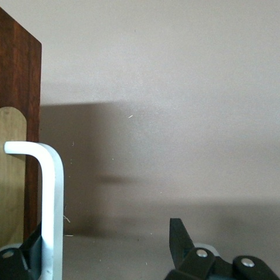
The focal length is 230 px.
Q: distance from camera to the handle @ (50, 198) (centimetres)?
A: Depth: 12 centimetres.
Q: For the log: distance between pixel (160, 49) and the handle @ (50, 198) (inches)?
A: About 9 inches.
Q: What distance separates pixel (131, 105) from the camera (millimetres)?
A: The depth is 277 millimetres.
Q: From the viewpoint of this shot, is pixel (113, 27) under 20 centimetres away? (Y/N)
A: N.
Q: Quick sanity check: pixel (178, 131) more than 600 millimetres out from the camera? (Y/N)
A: N.
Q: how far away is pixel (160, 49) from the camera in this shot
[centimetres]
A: 28 centimetres from the camera.
